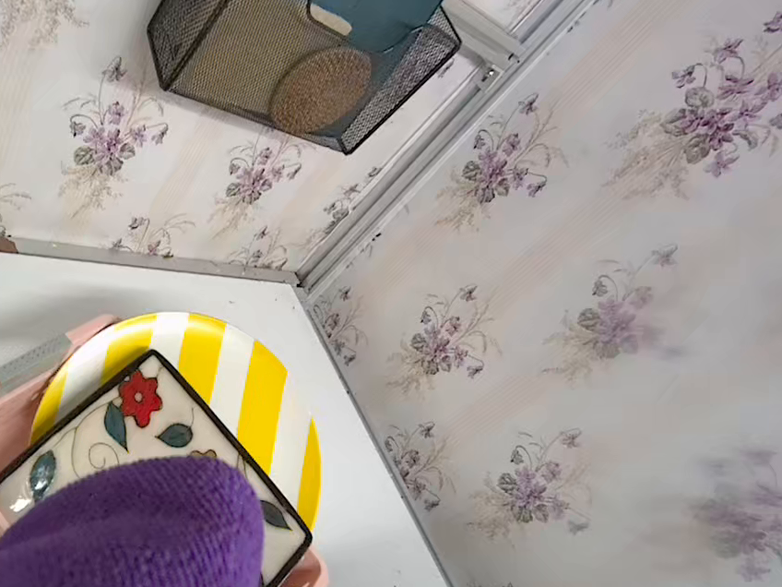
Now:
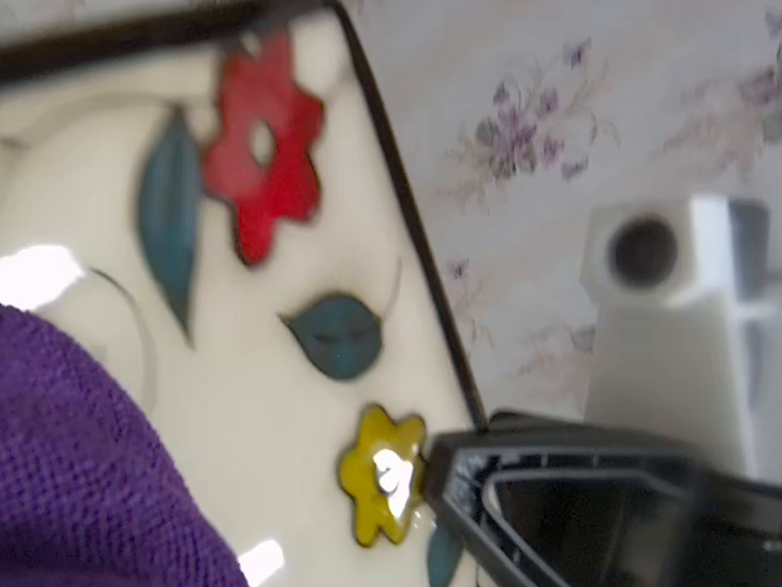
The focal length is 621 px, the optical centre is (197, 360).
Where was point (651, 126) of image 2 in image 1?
[744, 317]
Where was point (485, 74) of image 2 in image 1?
[583, 271]
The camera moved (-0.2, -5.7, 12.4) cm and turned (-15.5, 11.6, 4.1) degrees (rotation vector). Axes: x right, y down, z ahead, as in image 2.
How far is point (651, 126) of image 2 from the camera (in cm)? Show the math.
Same point in image 1: (744, 317)
Lens distortion: small, but non-square pixels can throw off triangulation
Estimated depth ≈ 56.1 cm
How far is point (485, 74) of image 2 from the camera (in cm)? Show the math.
Same point in image 1: (583, 271)
Lens distortion: small, but non-square pixels can throw off triangulation
Estimated depth ≈ 63.0 cm
